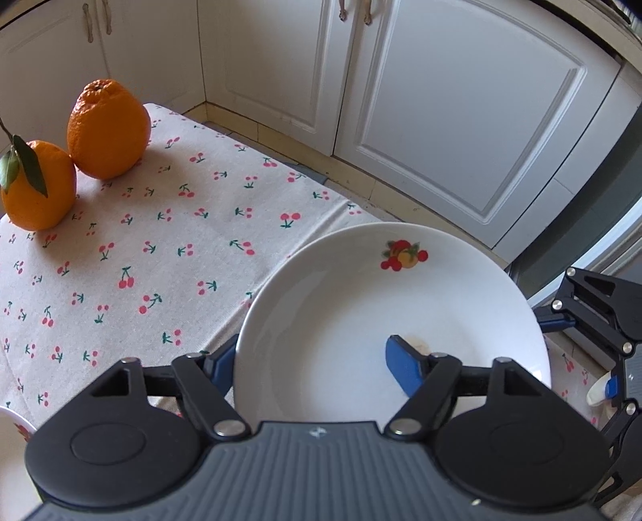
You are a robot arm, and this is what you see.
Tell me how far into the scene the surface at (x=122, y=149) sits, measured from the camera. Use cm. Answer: Somewhere near 20.0 centimetres.
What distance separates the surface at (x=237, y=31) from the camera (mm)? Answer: Approximately 713 millimetres.
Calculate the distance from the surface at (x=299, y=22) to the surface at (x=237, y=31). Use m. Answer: The distance is about 0.266 metres.
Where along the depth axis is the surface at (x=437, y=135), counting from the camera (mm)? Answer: About 662 millimetres.
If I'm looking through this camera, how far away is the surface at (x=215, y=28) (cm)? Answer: The surface at (x=215, y=28) sits about 73.7 centimetres away.
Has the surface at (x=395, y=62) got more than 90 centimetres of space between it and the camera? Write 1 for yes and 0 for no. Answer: 0
